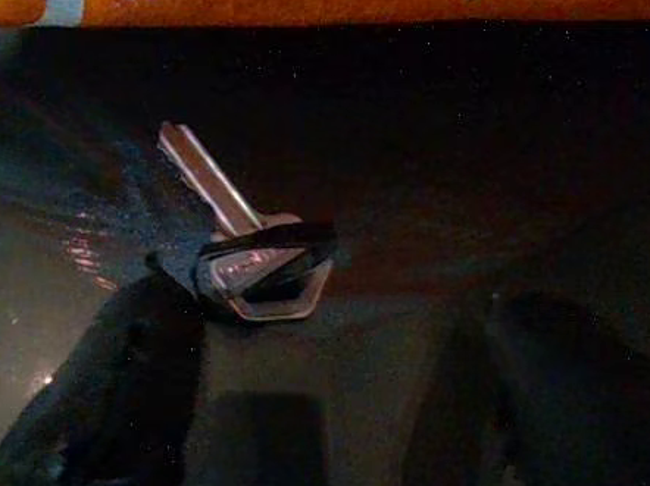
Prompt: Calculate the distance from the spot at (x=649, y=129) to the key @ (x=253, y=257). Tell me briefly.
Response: The distance is about 0.089 metres.

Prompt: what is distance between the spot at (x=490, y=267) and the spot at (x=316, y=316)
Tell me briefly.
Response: approx 0.038 metres

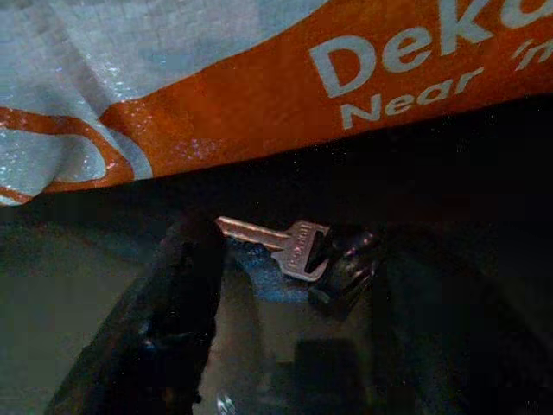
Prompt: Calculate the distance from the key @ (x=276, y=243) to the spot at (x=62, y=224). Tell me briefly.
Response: The distance is about 0.085 metres.

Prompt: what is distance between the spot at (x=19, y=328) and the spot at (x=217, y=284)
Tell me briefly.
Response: approx 0.083 metres

